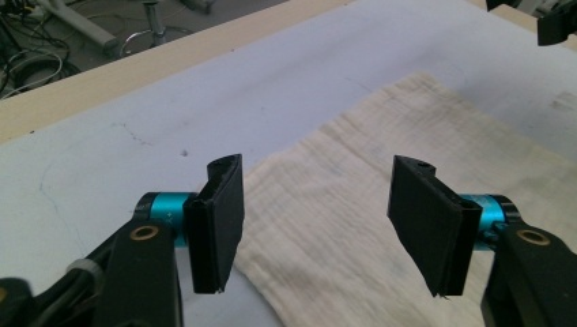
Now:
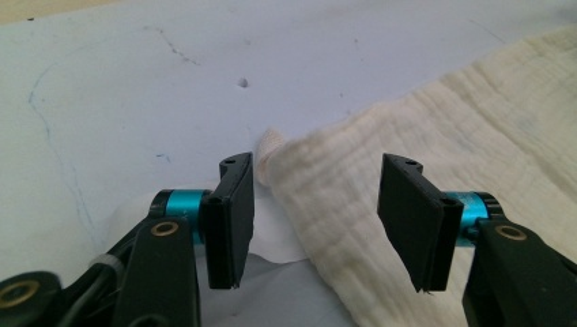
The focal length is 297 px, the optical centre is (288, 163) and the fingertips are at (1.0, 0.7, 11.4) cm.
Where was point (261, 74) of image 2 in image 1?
[196, 144]
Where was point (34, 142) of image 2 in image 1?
[48, 216]
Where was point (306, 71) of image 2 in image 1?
[226, 137]
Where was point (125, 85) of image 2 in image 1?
[104, 167]
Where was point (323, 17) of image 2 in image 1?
[238, 94]
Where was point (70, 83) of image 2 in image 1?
[66, 173]
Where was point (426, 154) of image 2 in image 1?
[309, 182]
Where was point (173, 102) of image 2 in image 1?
[137, 175]
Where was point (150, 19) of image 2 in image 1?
[115, 118]
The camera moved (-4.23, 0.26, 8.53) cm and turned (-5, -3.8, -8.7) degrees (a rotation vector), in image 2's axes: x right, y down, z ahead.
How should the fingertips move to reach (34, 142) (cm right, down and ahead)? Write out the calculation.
In image 1: (48, 216)
Lens distortion: small
Without the rotation = (48, 216) rotated by (5, 3.8, 8.7) degrees = (77, 154)
Shift in x = 77 - 34 = 43 px
Pixels from centre = 77 - 288 = -211 px
Depth = (focal length * move right - pixels from centre * move ahead) / shift = (297 * (-4.23) - (-211) * 8.53) / 43 = (-1256.31 - (-1799.83)) / 43 = 543.52 / 43 = 12.6 cm
Right of the camera = (x - centre x) * depth / focal length = (34 - 288) * 12.6 / 297 = -10.8 cm
Down from the camera = (y - centre y) * depth / focal length = (142 - 163) * 12.6 / 297 = -0.9 cm
Offset = (right, down, depth) - fingertips = (-10.8, -0.9, 12.6) - (1.0, 0.7, 11.4) = (-11.8, -1.6, 1.2) cm
If I closed now, would that point be between the fingertips? no
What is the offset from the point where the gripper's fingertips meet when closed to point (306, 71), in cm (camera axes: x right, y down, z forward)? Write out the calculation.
In image 1: (226, 137)
Lens distortion: small
Without the rotation = (226, 137) rotated by (5, 3.8, 8.7) degrees = (252, 103)
Shift in x = 252 - 306 = -54 px
Pixels from centre = 252 - 288 = -36 px
Depth = (focal length * move right - pixels from centre * move ahead) / shift = (297 * (-4.23) - (-36) * 8.53) / (-54) = (-1256.31 - (-307.08)) / (-54) = -949.23 / (-54) = 17.6 cm
Right of the camera = (x - centre x) * depth / focal length = (306 - 288) * 17.6 / 297 = 1.1 cm
Down from the camera = (y - centre y) * depth / focal length = (71 - 163) * 17.6 / 297 = -5.5 cm
Offset = (right, down, depth) - fingertips = (1.1, -5.5, 17.6) - (1.0, 0.7, 11.4) = (0.1, -6.2, 6.2) cm
If I closed now, would that point be between the fingertips? no
